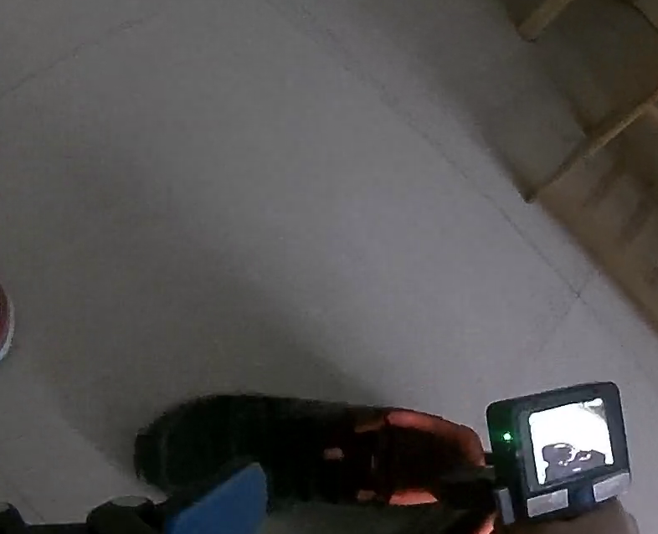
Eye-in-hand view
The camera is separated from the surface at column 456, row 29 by 0.89 m.
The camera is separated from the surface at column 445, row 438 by 0.51 m.
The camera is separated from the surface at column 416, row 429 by 0.50 m.
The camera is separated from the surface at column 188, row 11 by 0.73 m.
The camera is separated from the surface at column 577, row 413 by 0.34 m.
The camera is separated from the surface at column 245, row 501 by 0.13 m.
